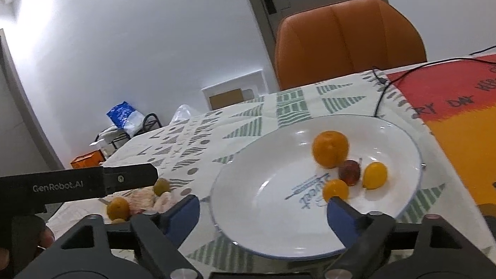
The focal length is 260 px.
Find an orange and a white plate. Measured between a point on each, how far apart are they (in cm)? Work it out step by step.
Orange: pixel (329, 147), depth: about 27.5 cm
White plate: pixel (267, 202), depth: about 27.6 cm
Offset across the image: about 8.8 cm
Depth offset = 27.6 - 27.5 = 0.1 cm
Straight-line distance = sqrt(offset across the image^2 + depth offset^2) = sqrt(8.8^2 + 0.1^2) = 8.8 cm
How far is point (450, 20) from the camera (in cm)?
83.5
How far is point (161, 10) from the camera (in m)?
1.641
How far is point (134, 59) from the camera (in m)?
1.830
